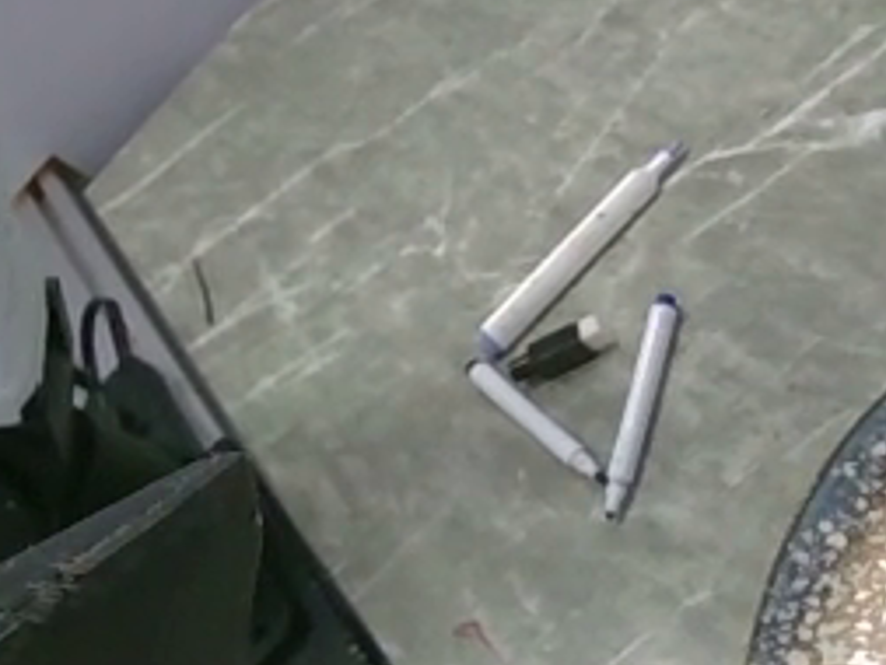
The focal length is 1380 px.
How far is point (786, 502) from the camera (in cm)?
44.6
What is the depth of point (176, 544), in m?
0.124
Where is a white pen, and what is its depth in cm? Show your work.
Pixel: (586, 243)
Endpoints: (479, 353), (681, 144)
Span in pixels = √((681 - 479)² + (353 - 144)²) = 291 px
True span ≈ 11.4 cm
Distance from the camera = focal length · true span / span in pixels = 1380 · 11.4 / 291 = 54.1 cm
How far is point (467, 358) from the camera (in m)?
0.549
